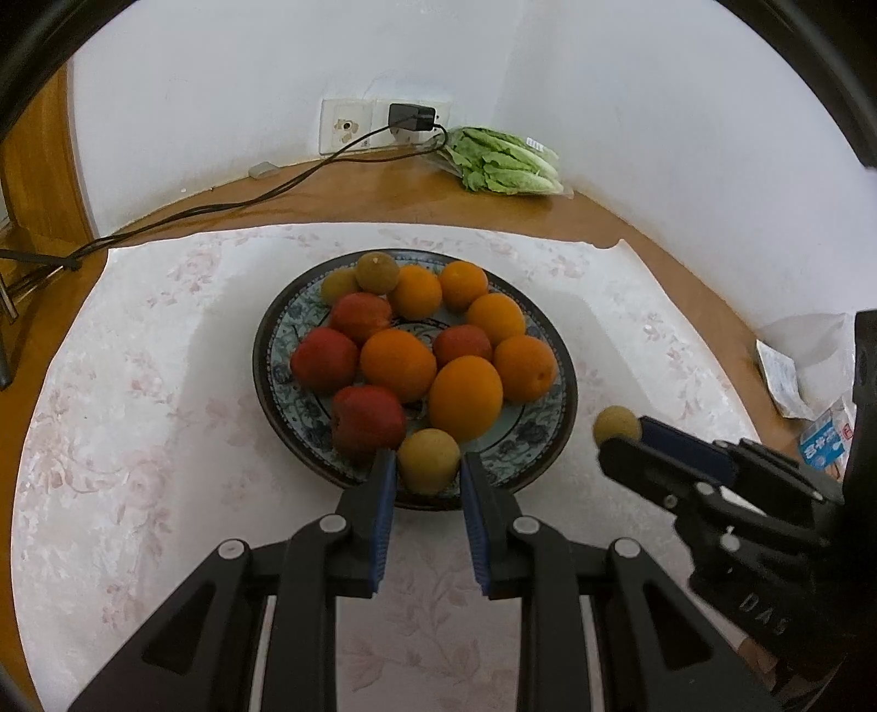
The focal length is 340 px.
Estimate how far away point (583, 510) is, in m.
0.152
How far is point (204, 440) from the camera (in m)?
0.135
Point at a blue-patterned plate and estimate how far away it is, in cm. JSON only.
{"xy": [528, 436], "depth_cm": 16.3}
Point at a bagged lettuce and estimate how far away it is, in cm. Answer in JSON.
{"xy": [497, 161], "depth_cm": 39.3}
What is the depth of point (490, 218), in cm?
35.1
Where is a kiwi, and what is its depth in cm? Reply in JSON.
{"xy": [376, 268], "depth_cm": 16.9}
